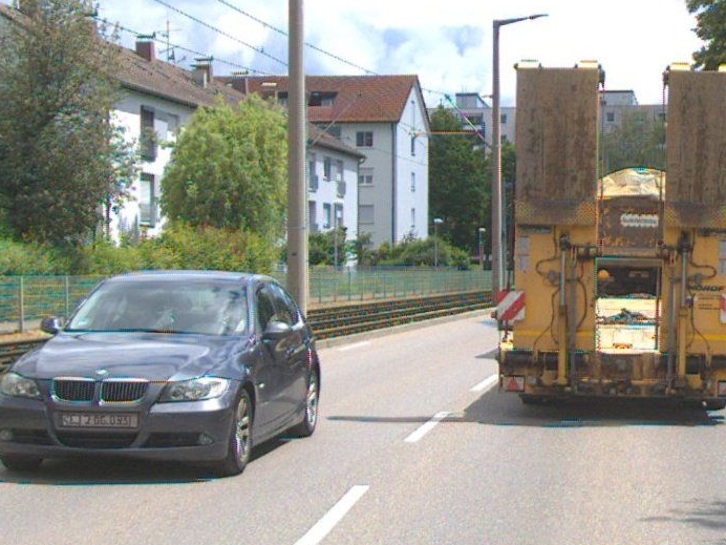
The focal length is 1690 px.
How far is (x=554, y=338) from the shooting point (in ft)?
54.7

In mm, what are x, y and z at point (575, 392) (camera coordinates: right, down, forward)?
(2108, 1135, 16823)

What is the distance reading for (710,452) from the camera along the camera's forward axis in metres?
14.0

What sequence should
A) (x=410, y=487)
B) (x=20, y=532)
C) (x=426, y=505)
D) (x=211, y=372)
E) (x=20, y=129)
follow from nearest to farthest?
(x=20, y=532), (x=426, y=505), (x=410, y=487), (x=211, y=372), (x=20, y=129)

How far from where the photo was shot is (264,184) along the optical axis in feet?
230

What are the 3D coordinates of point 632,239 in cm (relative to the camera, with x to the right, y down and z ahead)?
(439, -52, 2755)

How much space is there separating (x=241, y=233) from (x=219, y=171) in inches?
320

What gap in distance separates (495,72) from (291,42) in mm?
29052

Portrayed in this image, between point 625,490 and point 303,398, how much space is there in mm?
3895

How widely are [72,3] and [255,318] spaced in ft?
102

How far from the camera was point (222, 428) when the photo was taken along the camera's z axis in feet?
41.2

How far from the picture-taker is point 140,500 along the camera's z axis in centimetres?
1102

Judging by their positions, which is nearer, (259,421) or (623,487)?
(623,487)

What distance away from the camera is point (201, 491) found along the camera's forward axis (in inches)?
445

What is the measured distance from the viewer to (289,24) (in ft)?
103

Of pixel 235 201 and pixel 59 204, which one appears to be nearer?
pixel 59 204

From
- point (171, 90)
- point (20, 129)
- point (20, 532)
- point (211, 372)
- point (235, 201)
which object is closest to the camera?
point (20, 532)

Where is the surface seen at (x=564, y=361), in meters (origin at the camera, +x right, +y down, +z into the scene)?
(1.98, 0.84, 16.60)

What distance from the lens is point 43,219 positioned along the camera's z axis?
45531mm

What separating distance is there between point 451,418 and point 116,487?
562 cm

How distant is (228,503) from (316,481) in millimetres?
1176

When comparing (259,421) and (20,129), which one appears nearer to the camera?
(259,421)

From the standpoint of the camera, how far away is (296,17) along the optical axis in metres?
30.9
